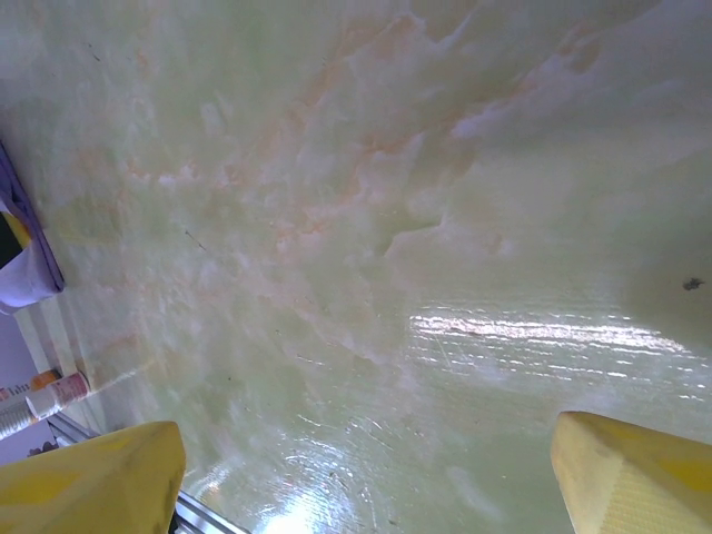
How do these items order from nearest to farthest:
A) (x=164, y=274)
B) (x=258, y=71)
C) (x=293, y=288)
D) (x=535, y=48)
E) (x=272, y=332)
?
(x=535, y=48)
(x=258, y=71)
(x=293, y=288)
(x=272, y=332)
(x=164, y=274)

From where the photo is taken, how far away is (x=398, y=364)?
0.17 m

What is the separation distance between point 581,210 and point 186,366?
0.26 m

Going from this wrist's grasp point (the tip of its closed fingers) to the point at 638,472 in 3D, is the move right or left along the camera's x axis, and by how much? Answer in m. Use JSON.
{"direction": "right", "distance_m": 0.041}

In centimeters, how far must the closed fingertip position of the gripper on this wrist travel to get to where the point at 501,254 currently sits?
6.8

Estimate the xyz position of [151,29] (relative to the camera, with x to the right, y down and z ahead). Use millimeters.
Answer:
(-96, -111, 199)

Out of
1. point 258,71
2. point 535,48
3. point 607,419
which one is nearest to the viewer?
point 607,419

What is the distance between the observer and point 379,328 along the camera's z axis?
0.556ft

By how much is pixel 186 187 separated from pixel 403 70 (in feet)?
0.46

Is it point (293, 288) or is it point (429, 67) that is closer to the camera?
point (429, 67)

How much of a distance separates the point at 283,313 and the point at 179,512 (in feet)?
1.06

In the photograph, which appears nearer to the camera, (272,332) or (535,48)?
(535,48)

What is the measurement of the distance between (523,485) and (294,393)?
11.6 cm

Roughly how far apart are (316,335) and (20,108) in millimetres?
321

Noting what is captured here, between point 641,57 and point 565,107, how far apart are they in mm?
18

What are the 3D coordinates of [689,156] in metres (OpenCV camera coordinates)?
(0.073, -0.025, 0.094)

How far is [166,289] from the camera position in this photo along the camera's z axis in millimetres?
275

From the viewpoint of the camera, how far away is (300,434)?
23.0cm

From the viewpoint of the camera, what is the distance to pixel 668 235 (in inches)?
3.99

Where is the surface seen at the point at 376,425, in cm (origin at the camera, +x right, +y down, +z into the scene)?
(0.8, 6.9, 18.9)

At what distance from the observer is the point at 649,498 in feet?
0.21

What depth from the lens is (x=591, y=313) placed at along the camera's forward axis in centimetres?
11.8

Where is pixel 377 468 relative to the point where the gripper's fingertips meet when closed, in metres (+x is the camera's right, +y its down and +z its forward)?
(0.007, 0.056, 0.105)

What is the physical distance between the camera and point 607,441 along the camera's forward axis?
7.5 centimetres

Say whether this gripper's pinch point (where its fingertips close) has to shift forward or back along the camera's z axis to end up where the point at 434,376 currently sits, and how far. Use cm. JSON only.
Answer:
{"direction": "forward", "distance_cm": 6.7}

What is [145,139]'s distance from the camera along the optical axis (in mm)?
234

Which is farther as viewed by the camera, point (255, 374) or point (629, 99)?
point (255, 374)
